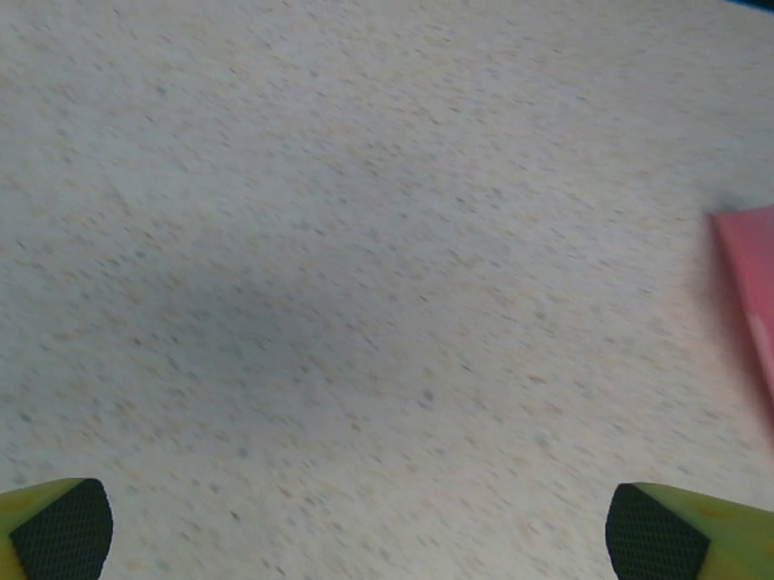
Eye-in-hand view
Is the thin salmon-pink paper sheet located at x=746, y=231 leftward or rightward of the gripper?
Measured against the claw, the thin salmon-pink paper sheet located at x=746, y=231 lies right.
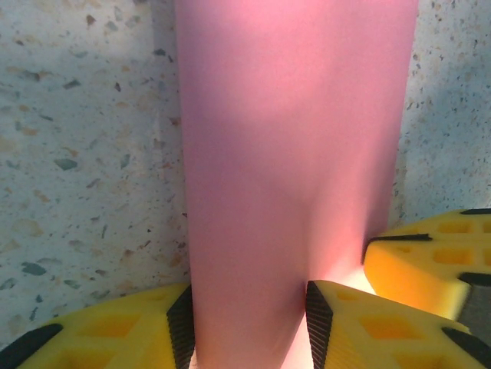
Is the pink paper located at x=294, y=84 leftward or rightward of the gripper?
Measured against the claw, the pink paper located at x=294, y=84 lies right.
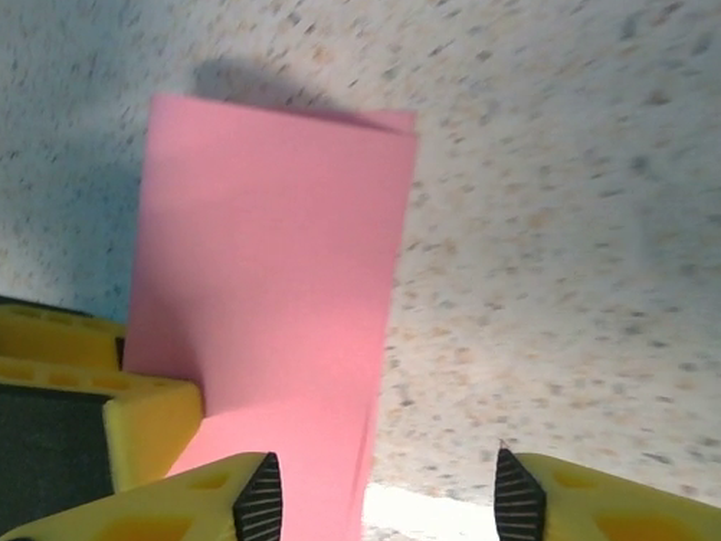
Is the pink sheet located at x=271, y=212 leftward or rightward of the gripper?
Measured against the claw, the pink sheet located at x=271, y=212 lies left.
